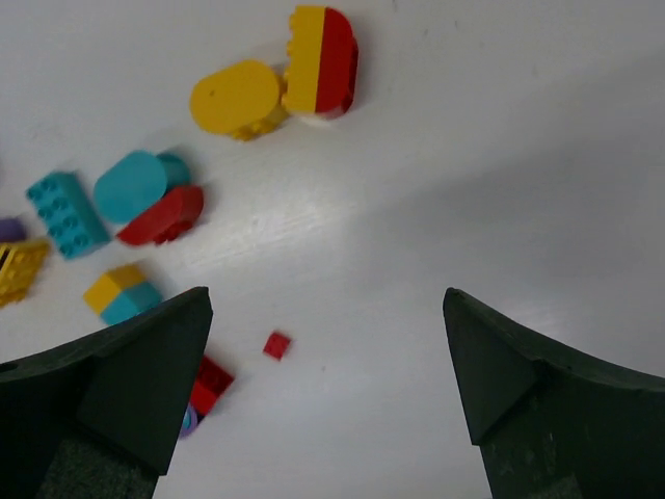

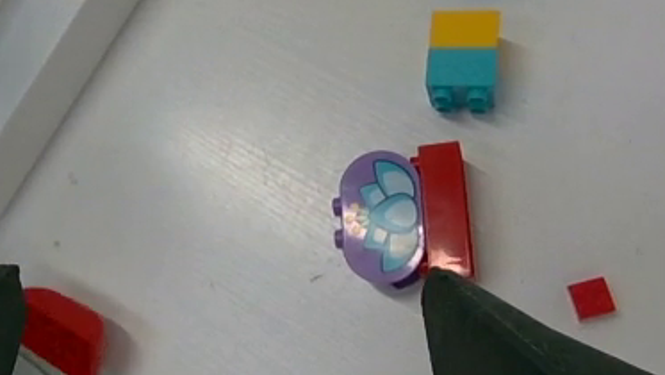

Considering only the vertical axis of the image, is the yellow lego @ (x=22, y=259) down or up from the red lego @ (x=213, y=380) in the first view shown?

up

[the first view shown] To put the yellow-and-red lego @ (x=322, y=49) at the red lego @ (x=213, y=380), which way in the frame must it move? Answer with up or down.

down

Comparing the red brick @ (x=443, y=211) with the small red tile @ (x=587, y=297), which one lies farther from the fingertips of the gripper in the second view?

the small red tile

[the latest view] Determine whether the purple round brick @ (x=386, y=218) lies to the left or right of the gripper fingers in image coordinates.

right

